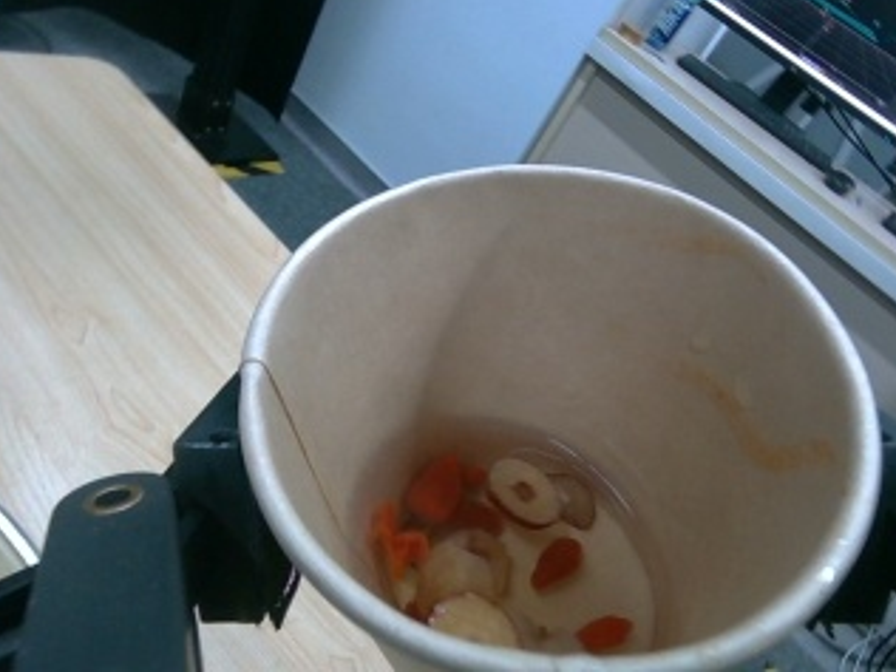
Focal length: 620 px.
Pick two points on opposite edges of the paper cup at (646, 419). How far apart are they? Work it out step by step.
True size ≈ 7.1 cm
Edges: (241, 415), (874, 422)
Size in the image = √((874 - 241)² + (422 - 415)²) = 633 px
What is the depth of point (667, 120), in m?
1.289
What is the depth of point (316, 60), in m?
1.728
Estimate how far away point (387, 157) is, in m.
1.704
